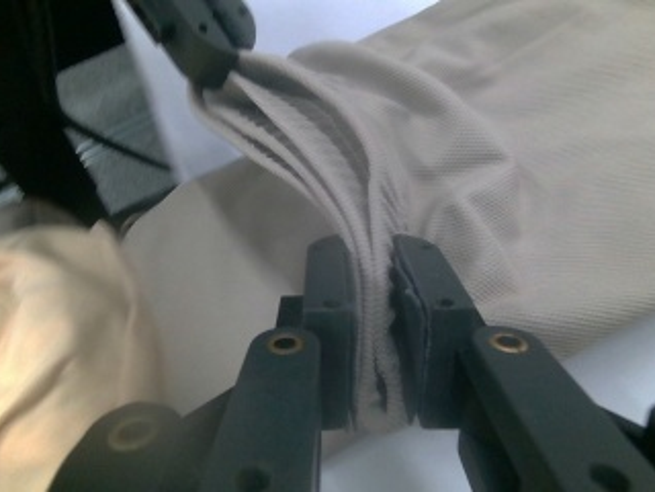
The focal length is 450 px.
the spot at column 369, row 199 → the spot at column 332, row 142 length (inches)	1.1
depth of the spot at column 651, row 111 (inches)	6.2
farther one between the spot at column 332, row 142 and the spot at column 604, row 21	spot at column 604, row 21
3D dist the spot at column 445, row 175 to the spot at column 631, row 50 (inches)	4.1
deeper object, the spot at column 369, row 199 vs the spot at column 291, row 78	spot at column 291, row 78
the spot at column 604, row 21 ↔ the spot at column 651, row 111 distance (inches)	2.0
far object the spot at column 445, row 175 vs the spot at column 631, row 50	spot at column 631, row 50
